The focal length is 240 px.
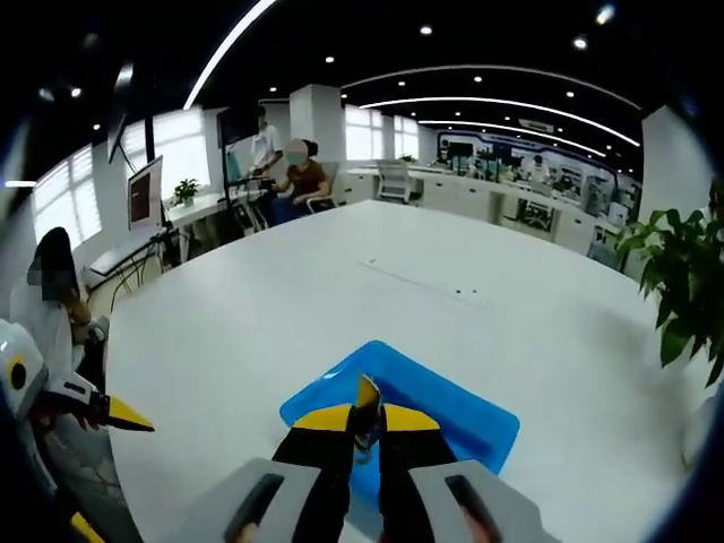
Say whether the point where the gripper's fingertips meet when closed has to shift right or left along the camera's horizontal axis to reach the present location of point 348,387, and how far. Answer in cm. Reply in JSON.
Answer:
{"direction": "left", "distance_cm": 2.1}

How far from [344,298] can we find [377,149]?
5.583 m

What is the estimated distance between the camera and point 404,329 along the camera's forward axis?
1.080 ft

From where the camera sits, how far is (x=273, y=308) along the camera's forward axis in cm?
37.5

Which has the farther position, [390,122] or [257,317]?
[390,122]

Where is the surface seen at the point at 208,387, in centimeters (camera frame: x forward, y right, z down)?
(23.1, -19.5, 12.6)

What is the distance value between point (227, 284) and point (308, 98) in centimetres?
417.7

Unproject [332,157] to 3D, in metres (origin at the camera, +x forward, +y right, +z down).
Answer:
(3.873, -0.611, -2.337)

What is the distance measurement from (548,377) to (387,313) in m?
0.256

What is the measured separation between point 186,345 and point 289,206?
6.212ft

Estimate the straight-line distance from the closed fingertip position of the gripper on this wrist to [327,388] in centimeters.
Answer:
9.2

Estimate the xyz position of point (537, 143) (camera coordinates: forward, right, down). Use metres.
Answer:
(3.558, 3.848, -3.198)

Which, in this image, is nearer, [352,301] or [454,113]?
[352,301]

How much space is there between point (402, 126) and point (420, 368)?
20.574 feet

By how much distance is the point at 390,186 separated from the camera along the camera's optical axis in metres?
2.684

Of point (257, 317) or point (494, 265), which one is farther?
point (494, 265)

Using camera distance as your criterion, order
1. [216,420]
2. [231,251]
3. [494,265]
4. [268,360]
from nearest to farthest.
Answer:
[216,420] < [268,360] < [494,265] < [231,251]

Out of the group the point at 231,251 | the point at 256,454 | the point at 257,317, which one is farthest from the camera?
the point at 231,251

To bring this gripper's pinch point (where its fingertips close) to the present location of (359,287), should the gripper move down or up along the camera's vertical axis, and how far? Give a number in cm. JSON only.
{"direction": "up", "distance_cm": 5.9}

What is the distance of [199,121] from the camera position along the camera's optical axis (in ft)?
8.665

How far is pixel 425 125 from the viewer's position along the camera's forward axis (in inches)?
201.98

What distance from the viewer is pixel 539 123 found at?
9.008 ft

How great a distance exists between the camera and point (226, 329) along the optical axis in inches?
12.85

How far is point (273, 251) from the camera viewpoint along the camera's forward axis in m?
0.586

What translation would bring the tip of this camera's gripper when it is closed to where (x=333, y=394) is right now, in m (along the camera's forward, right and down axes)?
(0.086, -0.035, 0.042)

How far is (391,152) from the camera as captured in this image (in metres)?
5.190

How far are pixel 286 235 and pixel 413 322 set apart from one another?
516 millimetres
